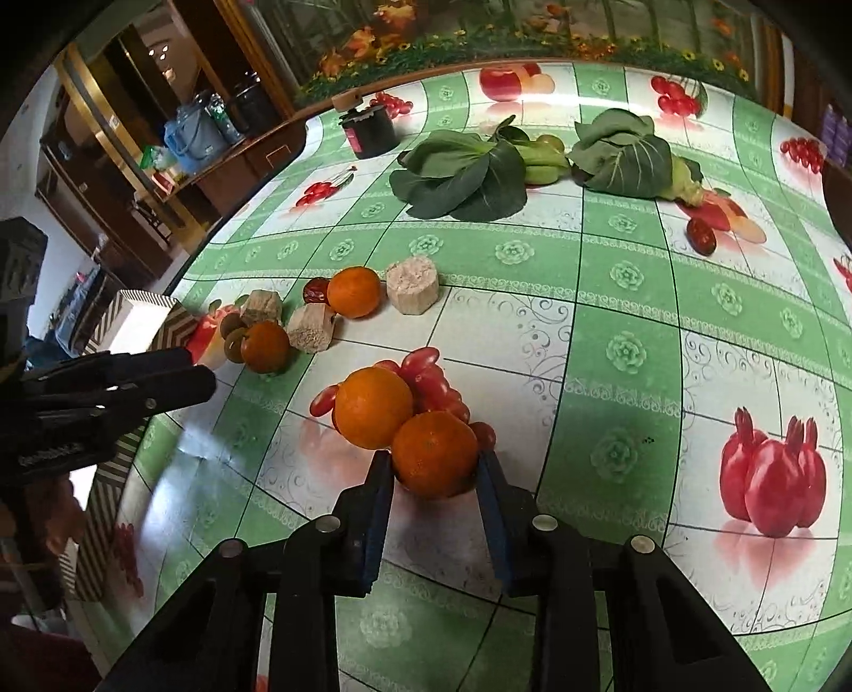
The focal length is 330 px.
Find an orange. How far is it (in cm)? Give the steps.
Position in the image: (434, 453)
Edge pixels: (398, 430), (469, 478)
Apparent span = √((469 − 398)² + (478 − 430)²) = 86 px
Physical span ≈ 3.1 cm
Depth = focal length × physical span / apparent span = 330 × 3.1 / 86 = 11.9 cm
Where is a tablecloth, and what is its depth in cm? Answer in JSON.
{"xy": [612, 297], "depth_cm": 14.8}
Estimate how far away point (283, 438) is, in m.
0.164
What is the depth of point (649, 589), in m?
0.048
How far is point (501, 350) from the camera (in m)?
0.152
